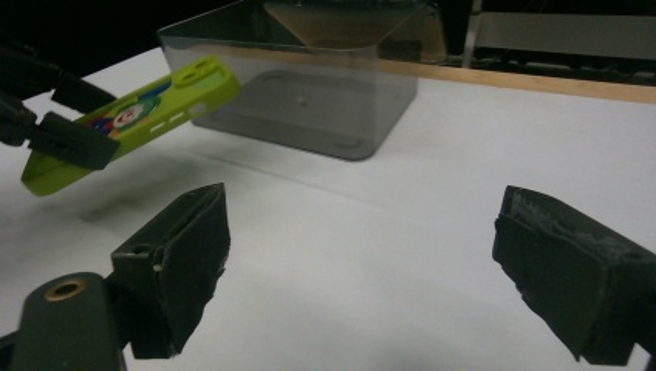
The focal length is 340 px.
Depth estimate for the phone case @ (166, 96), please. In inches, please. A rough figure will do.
10 in.

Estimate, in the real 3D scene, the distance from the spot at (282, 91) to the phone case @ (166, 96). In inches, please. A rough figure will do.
About 4 in, straight-line.

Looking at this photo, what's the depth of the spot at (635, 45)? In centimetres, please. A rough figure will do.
It's 131 cm away.

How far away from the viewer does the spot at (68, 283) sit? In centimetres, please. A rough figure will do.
Approximately 6 cm.

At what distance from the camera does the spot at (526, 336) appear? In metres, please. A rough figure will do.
It's roughly 0.17 m from the lens.

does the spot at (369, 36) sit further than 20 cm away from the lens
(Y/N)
Y

